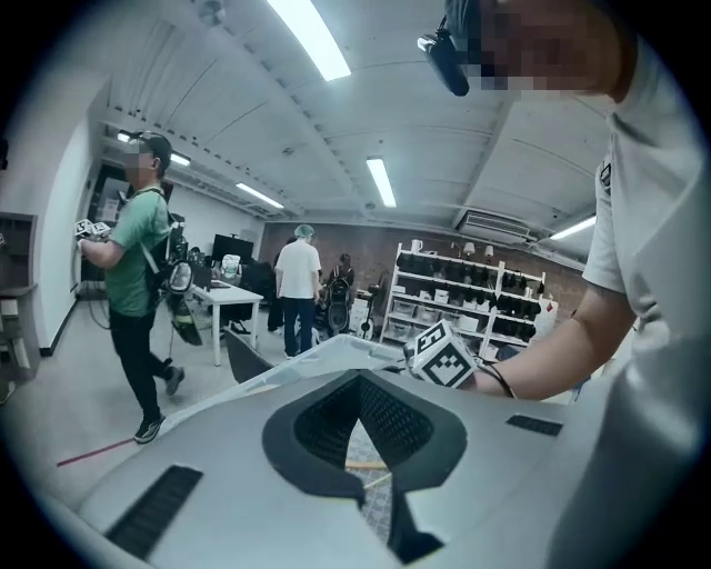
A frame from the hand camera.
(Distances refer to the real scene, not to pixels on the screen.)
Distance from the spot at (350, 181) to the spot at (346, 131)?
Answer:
3.6 feet.
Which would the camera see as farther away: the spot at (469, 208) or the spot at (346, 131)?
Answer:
The spot at (469, 208).
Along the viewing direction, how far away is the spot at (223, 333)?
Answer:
6.3 feet.
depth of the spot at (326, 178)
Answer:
9.1 feet.
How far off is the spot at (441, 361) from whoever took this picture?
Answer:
0.6 feet.
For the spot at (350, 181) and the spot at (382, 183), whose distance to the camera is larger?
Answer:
The spot at (350, 181).
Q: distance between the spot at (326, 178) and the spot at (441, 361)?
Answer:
11.1 feet.
